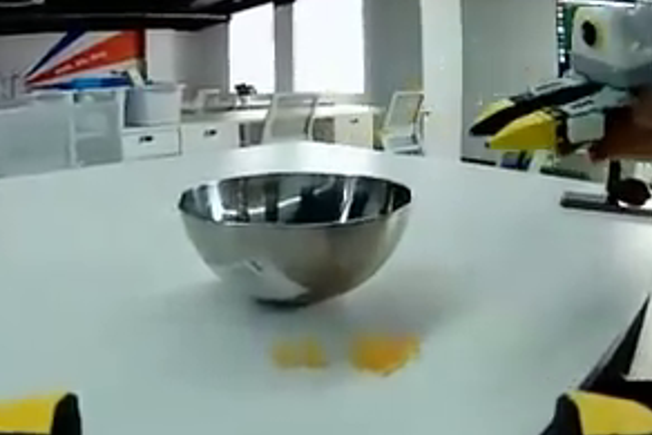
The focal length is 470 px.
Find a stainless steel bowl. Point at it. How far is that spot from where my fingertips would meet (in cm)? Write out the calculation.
Where the fingertips would meet: pixel (310, 357), depth ≈ 12.4 cm
Stainless steel bowl: pixel (291, 239), depth ≈ 31.2 cm
Forward = object depth − fingertip depth = 31.2 − 12.4 = 18.8 cm
Right of the fingertips ≈ -1.6 cm
Down from the fingertips ≈ -0.8 cm
Total distance = √(forward² + right² + down²) = √(18.8² + (-1.6)² + (-0.8)²) = 18.9 cm
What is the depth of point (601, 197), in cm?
69.3
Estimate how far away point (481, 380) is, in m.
0.268
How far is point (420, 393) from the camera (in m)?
0.260
